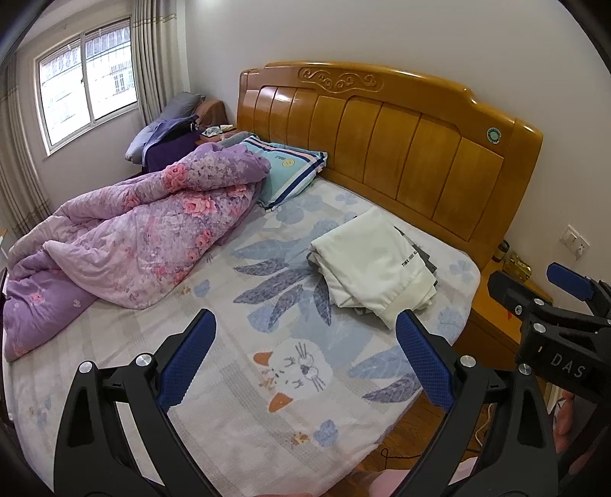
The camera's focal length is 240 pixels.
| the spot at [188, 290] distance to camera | 69.9 cm |
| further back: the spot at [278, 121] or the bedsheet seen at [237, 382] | the spot at [278, 121] |
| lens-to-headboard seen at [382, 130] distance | 82.8 cm |
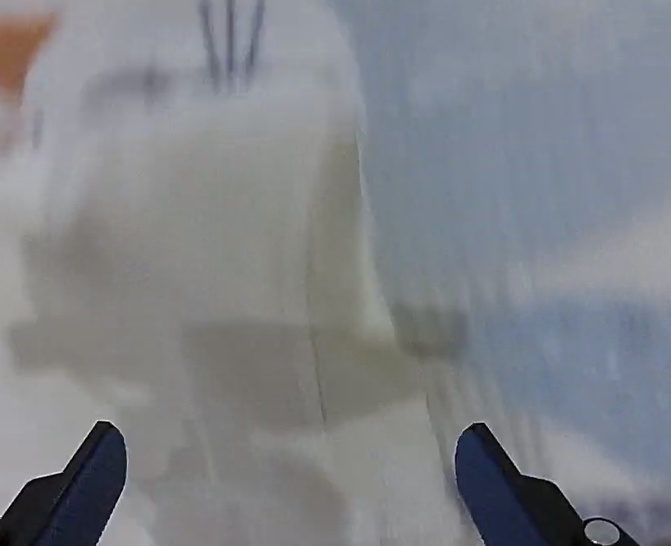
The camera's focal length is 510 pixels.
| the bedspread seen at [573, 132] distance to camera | 16.3 cm |
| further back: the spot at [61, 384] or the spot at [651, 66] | the spot at [61, 384] |
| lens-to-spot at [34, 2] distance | 16.7 cm |
